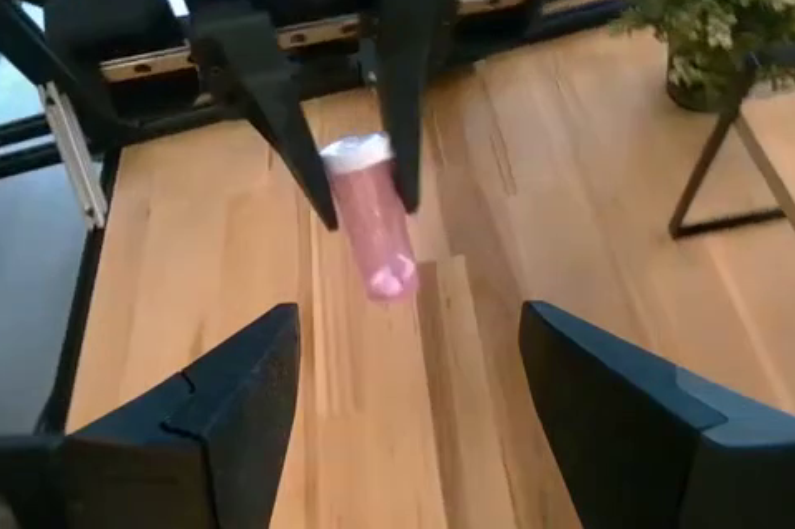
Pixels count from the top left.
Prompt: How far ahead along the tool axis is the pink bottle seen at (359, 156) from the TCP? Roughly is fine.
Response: 9 centimetres.

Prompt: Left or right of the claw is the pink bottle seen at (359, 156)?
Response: Left.

